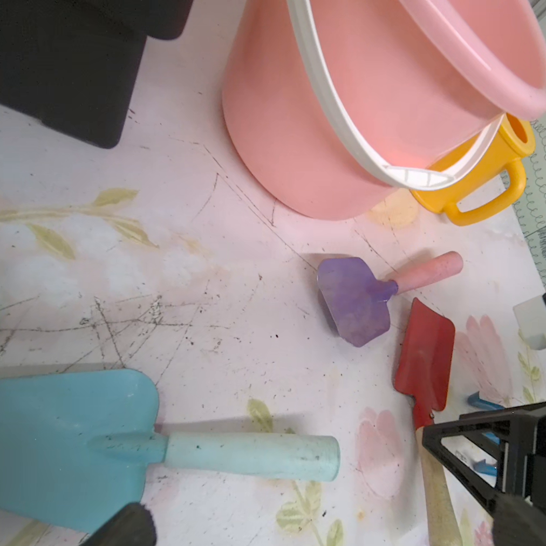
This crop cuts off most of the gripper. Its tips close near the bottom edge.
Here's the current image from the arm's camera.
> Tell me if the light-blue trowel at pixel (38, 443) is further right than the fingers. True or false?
False
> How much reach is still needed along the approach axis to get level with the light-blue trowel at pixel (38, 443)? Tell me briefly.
6.2 cm more.
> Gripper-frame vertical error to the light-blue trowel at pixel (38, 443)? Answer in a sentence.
It's 3.7 cm down.
